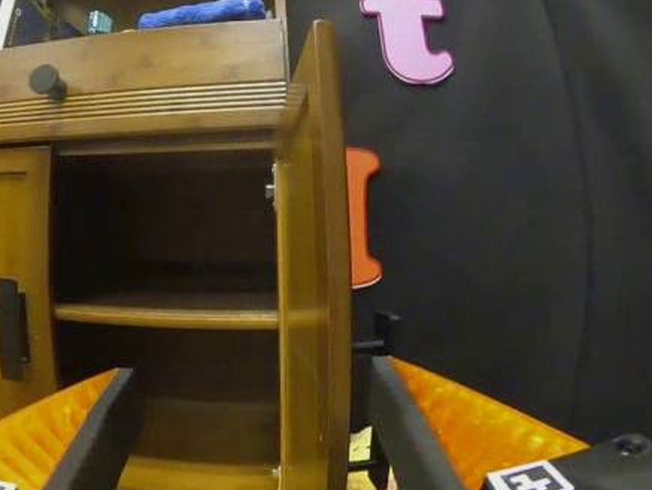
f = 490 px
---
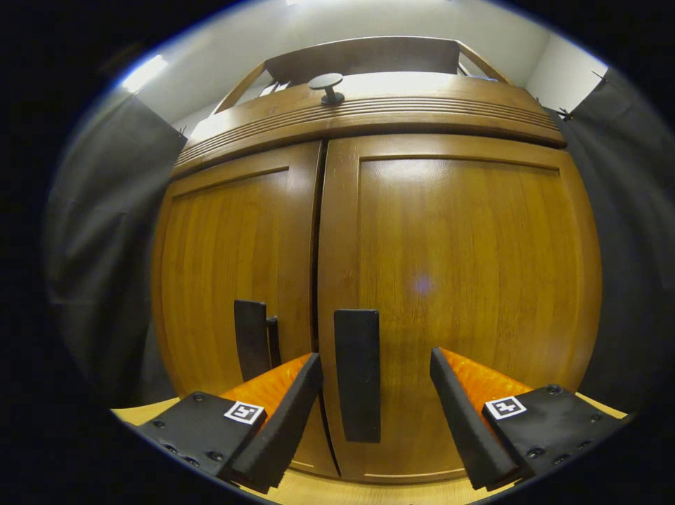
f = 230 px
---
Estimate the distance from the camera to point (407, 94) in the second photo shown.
7.6in.
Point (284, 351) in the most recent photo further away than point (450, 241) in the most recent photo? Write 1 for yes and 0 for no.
1
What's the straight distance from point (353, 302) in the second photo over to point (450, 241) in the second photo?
3.8in.
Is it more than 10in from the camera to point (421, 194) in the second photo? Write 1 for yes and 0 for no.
0
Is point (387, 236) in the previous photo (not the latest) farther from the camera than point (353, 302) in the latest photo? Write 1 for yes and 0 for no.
1
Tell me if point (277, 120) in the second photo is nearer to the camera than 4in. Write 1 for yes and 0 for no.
0
